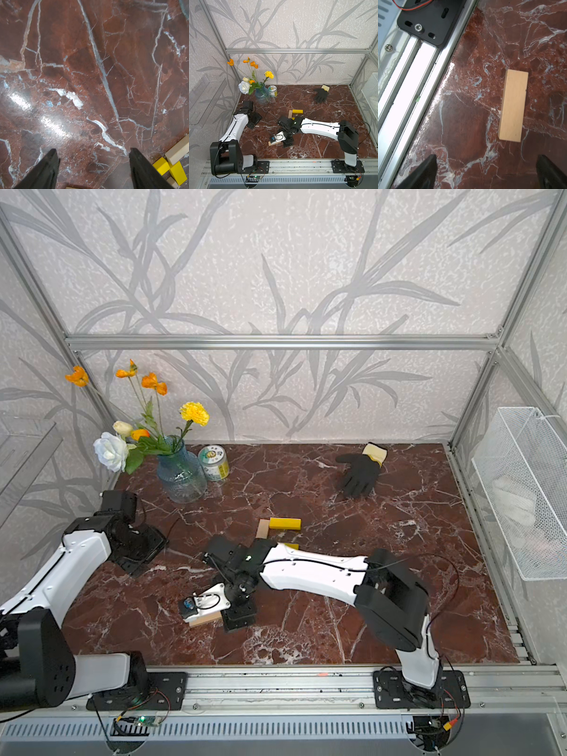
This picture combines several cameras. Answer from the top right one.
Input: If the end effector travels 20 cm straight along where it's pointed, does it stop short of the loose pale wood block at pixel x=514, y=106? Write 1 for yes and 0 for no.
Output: 0
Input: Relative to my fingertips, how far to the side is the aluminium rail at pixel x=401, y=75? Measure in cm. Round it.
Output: 12 left
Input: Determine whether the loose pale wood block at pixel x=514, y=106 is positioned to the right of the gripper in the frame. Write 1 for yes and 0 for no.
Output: 1
